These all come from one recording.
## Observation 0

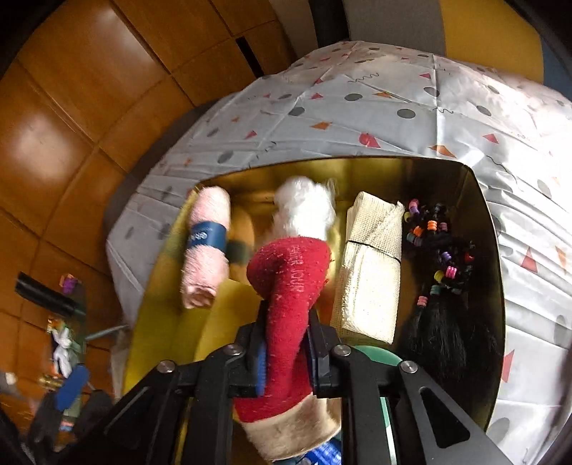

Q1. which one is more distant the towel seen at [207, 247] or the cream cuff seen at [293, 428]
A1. The towel

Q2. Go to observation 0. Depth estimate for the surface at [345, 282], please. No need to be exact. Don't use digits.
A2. Thirteen centimetres

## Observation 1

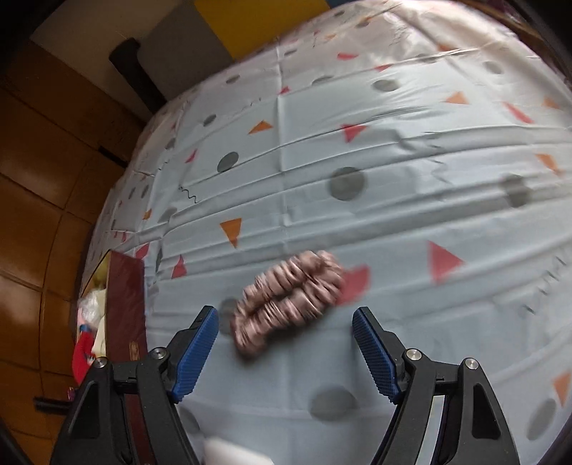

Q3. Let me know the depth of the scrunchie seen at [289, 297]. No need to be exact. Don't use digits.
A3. Thirteen centimetres

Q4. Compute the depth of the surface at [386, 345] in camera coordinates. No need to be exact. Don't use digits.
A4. Eight centimetres

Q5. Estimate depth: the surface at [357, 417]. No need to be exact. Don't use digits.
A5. Ten centimetres

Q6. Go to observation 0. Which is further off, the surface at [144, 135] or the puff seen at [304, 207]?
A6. The surface at [144, 135]

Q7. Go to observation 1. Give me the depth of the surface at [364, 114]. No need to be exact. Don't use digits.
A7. Seventeen centimetres

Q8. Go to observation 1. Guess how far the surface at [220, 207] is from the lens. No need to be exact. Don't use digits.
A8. Twenty-one centimetres

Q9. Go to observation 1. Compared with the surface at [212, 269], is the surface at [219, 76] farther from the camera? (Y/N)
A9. Y

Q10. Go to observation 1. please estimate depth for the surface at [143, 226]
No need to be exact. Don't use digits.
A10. Twenty-nine centimetres

